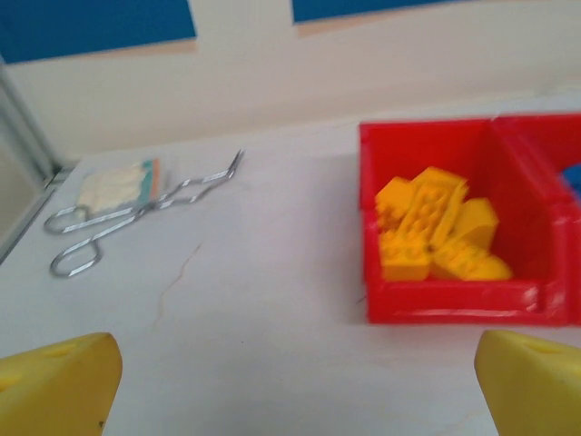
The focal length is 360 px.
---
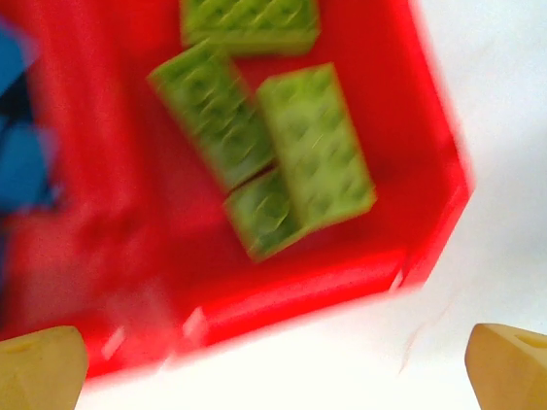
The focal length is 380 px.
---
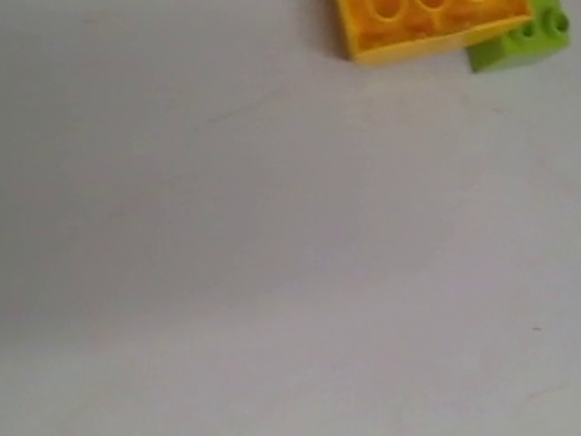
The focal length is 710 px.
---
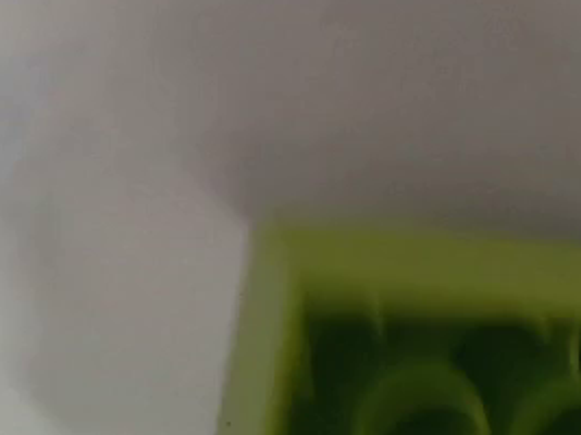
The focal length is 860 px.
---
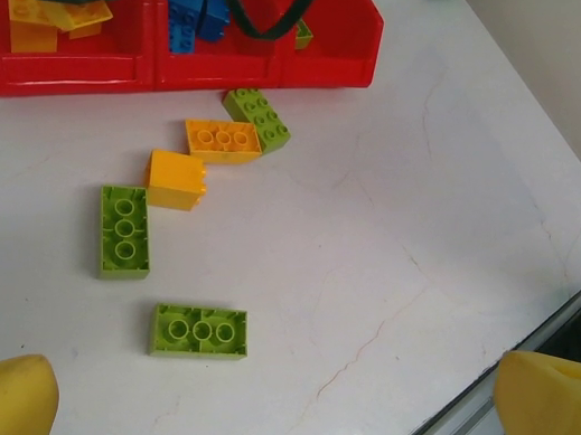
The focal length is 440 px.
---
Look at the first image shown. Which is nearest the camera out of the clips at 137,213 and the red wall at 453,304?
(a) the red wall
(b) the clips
a

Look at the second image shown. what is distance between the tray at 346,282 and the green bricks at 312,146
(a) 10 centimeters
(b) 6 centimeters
b

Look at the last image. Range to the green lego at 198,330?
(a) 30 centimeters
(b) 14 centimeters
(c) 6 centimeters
a

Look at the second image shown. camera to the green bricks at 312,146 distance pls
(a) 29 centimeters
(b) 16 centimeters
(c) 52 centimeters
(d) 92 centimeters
b

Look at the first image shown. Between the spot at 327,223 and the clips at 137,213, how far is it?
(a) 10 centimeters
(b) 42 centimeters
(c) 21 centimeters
c

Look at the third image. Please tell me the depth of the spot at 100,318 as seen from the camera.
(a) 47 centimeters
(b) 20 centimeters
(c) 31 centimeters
b

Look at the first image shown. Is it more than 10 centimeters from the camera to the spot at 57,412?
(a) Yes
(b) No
b

